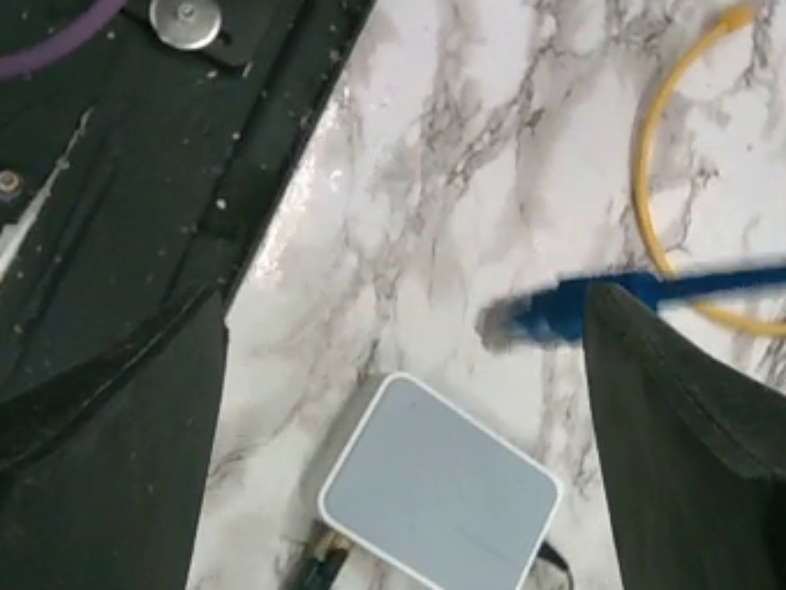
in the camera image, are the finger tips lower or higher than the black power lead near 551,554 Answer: higher
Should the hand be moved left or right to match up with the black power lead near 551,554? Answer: right
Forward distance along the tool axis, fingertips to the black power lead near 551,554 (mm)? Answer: 56
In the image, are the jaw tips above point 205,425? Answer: yes
